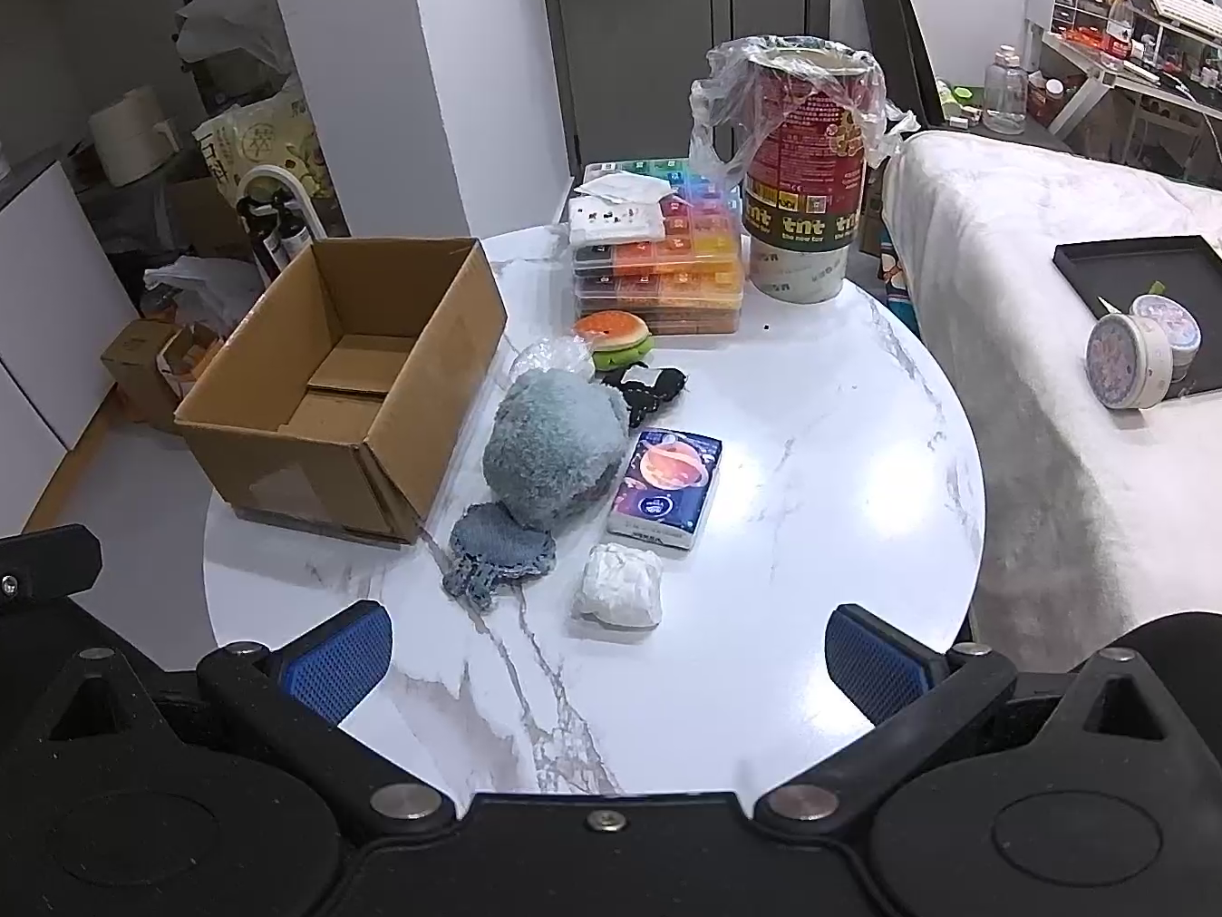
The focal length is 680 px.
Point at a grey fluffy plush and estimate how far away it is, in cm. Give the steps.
Position in the image: (559, 436)
Endpoints: (525, 525), (582, 379)
Apparent span = sqrt((582 - 525)**2 + (525 - 379)**2) = 157 px
Actual span ~ 9.2 cm
Depth = focal length * actual span / apparent span = 680 * 9.2 / 157 = 39.8 cm
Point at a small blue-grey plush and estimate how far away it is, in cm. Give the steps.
Position in the image: (494, 551)
Endpoints: (468, 605), (517, 523)
Apparent span = sqrt((517 - 468)**2 + (605 - 523)**2) = 96 px
Actual span ~ 5.6 cm
Depth = focal length * actual span / apparent span = 680 * 5.6 / 96 = 39.7 cm
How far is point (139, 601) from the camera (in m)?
1.220
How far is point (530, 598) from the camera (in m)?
0.385
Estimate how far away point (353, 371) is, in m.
0.523
